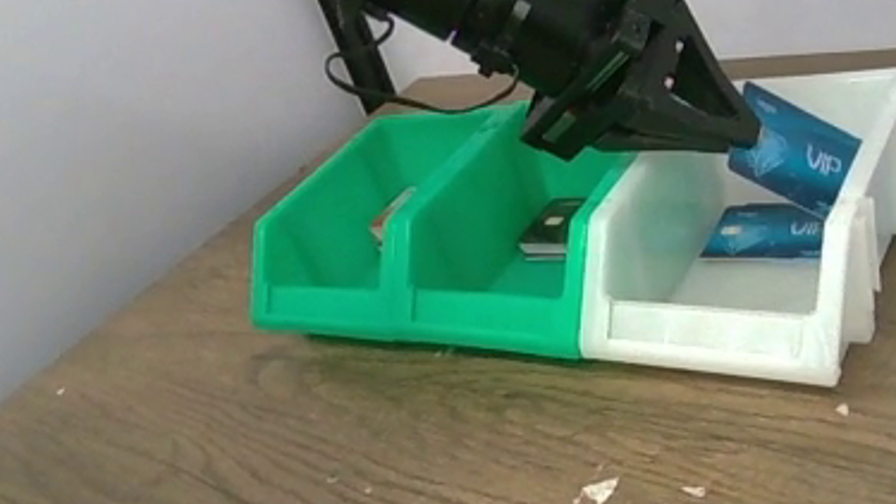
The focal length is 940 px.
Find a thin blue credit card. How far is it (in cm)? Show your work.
Position in the image: (801, 156)
Edges: (766, 187), (805, 113)
Apparent size = sqrt((805 - 766)^2 + (187 - 113)^2) = 84 px
Actual size ≈ 4.0 cm
Depth = focal length * actual size / apparent size = 940 * 4.0 / 84 = 44.8 cm
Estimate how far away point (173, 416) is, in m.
0.602
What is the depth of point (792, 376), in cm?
40.5
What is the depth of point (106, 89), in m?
0.800
